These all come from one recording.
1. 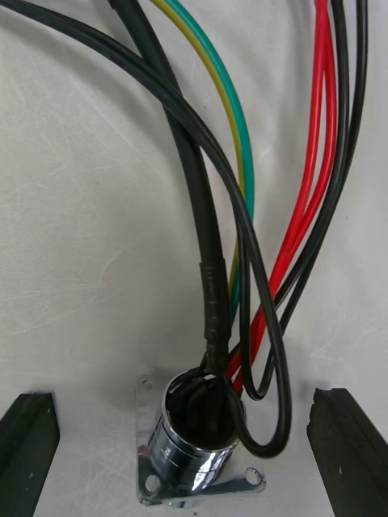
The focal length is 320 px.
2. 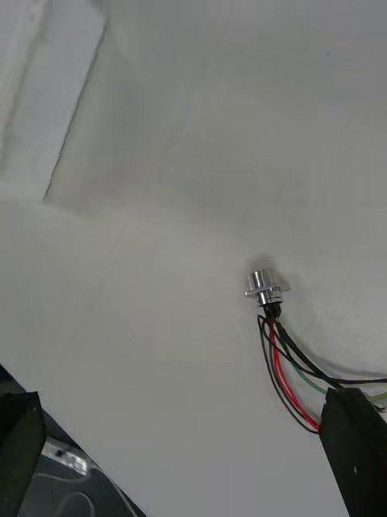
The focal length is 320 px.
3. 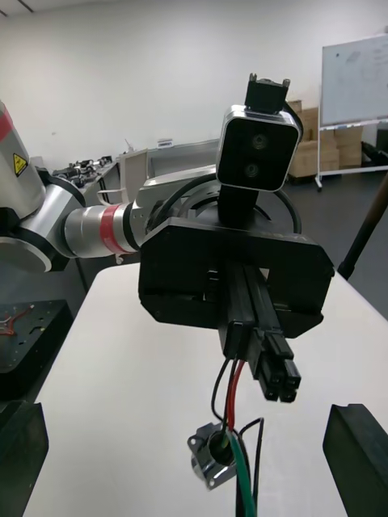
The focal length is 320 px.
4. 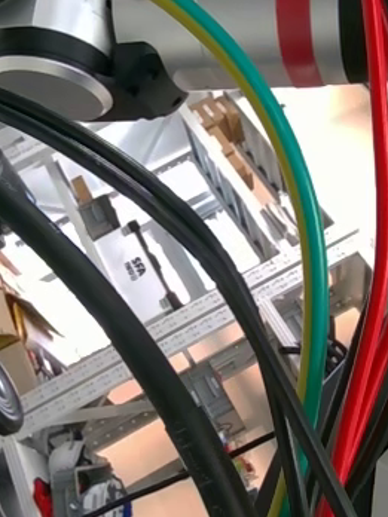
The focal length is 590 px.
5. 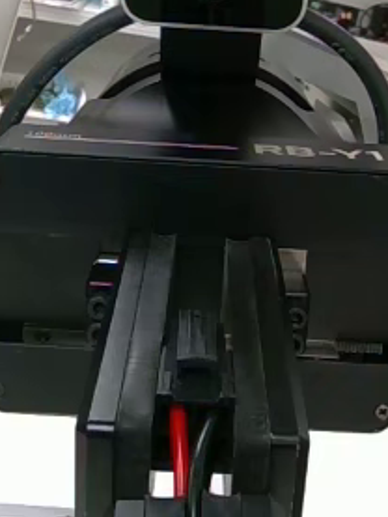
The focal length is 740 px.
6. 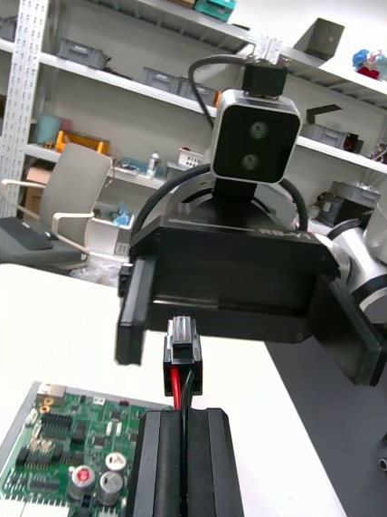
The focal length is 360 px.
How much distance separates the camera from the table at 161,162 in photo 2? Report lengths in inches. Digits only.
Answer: 13.4
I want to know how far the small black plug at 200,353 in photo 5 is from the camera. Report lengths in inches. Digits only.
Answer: 4.9
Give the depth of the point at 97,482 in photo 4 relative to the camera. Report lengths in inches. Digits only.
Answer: 112.1
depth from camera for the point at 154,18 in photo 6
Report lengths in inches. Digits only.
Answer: 97.5
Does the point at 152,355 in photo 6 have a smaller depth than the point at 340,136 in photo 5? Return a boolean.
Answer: false
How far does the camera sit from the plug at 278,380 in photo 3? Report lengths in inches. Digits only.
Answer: 4.0
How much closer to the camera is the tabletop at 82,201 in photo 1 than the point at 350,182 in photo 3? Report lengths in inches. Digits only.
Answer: 179.8
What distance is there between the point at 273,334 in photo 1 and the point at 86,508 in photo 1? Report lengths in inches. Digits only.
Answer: 3.9
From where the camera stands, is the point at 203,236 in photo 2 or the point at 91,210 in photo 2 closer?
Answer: point at 203,236 in photo 2
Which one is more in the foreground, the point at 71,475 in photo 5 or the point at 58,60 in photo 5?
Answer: point at 58,60 in photo 5
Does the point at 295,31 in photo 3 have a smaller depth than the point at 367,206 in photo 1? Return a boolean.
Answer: false
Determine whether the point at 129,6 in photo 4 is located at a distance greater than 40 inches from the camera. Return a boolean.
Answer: false
